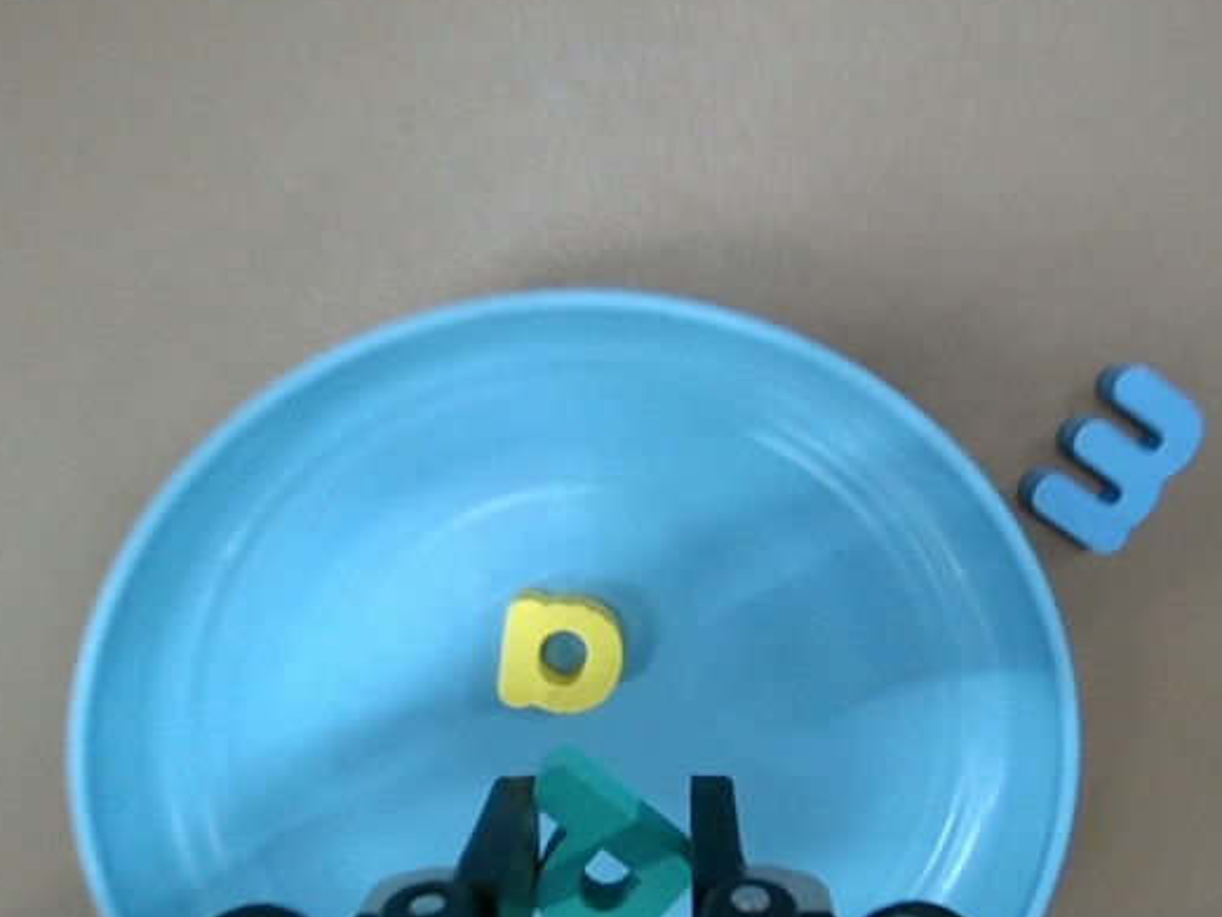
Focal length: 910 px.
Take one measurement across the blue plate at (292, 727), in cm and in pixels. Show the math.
True size ~ 18.3 cm
Opposite edges: (90, 628), (1056, 616)
Size in pixels = sqrt((1056 - 90)**2 + (628 - 616)**2) = 966 px
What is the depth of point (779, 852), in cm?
20.5
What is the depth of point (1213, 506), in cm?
20.1
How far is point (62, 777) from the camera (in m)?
0.200
